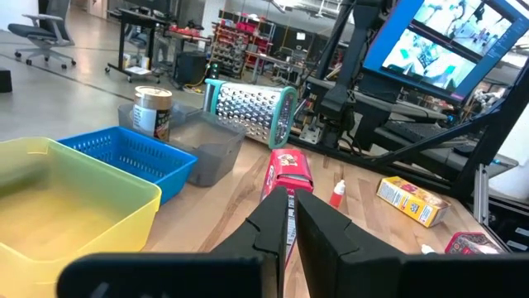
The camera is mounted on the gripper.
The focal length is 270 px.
Question: How far is it, along the gripper's heading, from the fingertips to the red carton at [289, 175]? In cm, please.
Answer: 16.0 cm

